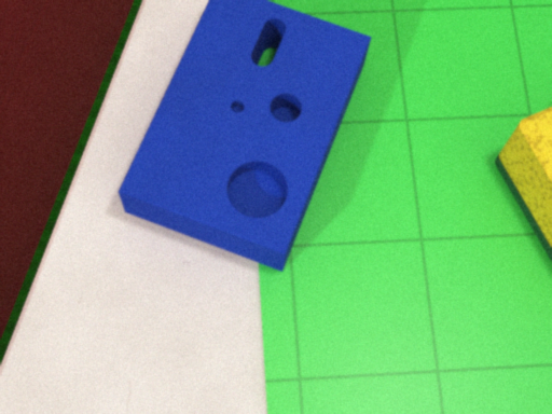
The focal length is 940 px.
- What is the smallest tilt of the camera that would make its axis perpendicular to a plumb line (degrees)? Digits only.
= 70
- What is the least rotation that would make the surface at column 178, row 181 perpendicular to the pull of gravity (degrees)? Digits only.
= 0
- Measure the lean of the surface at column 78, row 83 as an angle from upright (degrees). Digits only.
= 0
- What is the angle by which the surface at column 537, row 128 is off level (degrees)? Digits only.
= 0
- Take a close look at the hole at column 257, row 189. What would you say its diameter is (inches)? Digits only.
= 1
